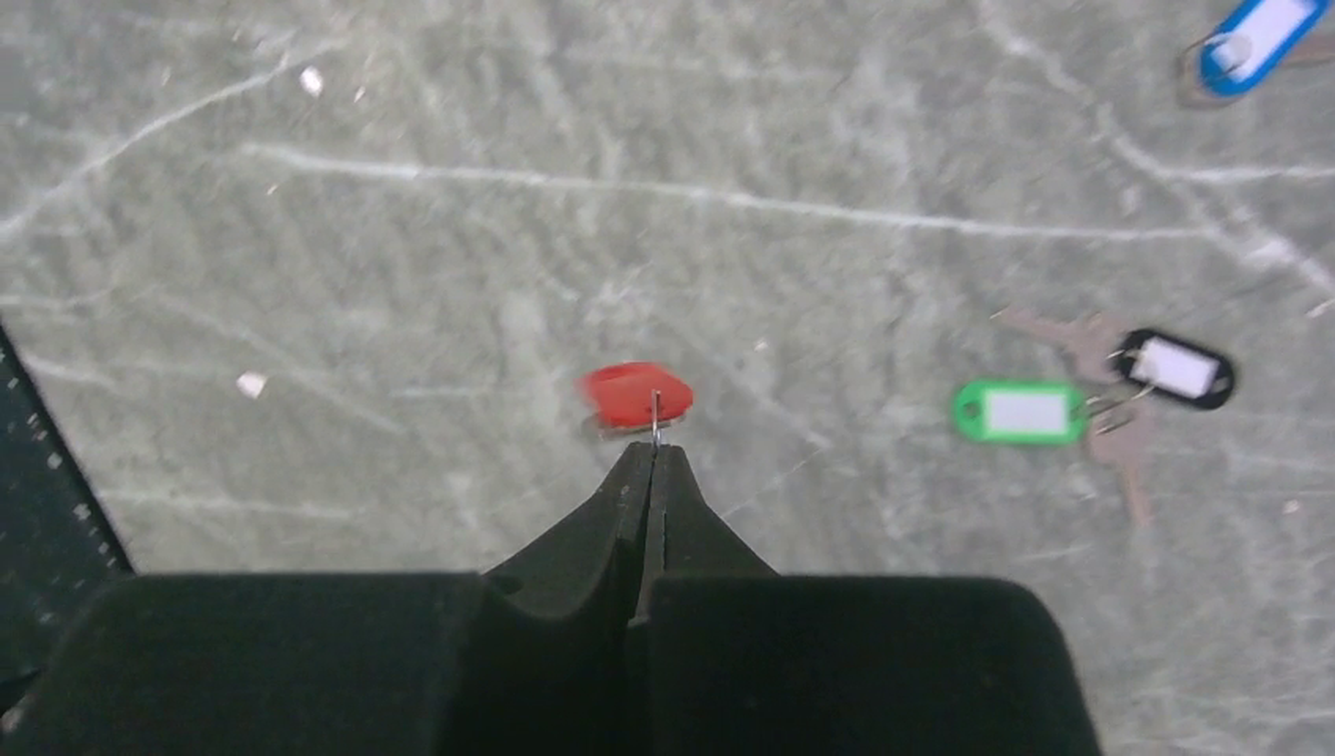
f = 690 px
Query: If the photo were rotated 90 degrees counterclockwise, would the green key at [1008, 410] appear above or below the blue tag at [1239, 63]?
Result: below
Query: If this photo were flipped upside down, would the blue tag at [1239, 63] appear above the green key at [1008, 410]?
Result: no
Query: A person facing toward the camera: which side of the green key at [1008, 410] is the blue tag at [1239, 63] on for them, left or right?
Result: left
